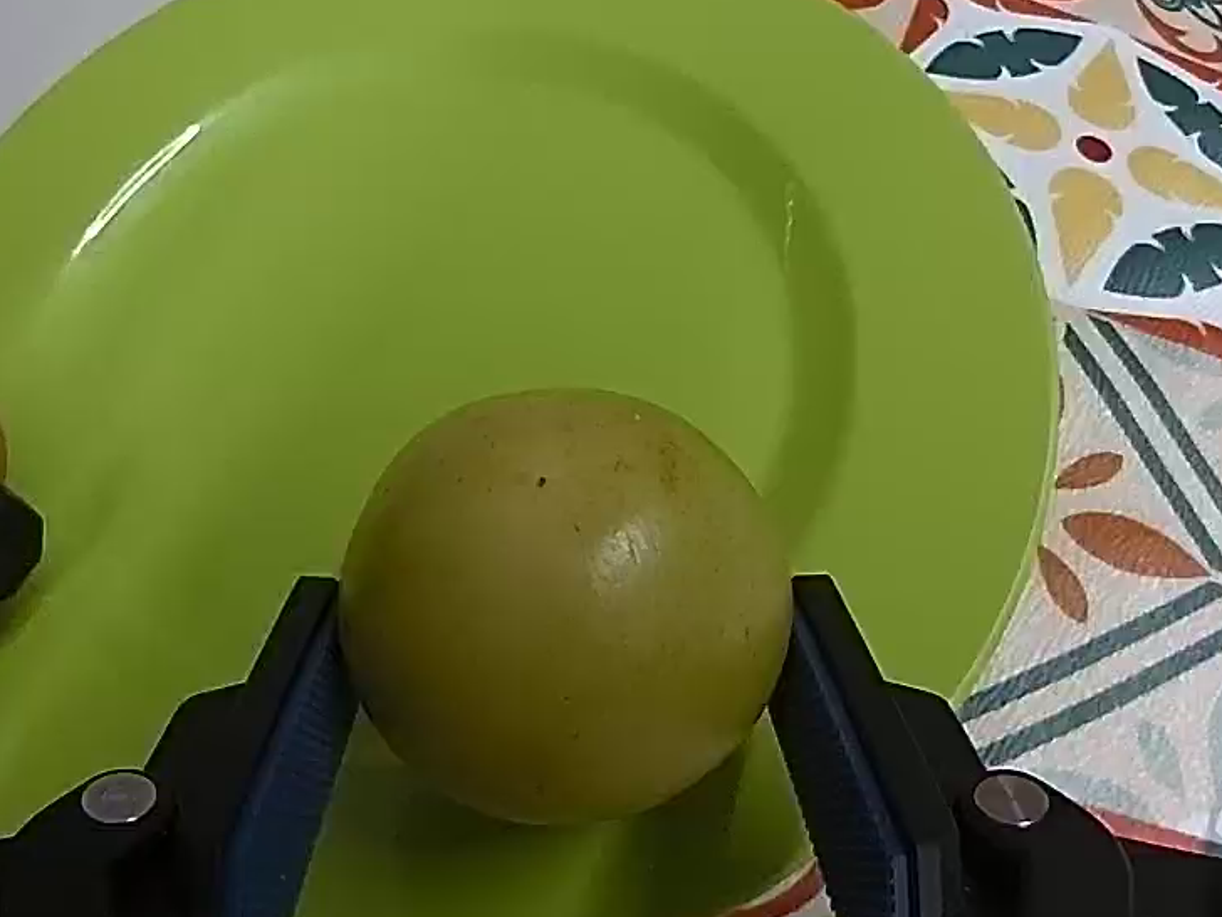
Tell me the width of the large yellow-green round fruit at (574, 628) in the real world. Roughly 4.7cm.
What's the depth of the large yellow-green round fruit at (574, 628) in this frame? Maybe 9.0cm.
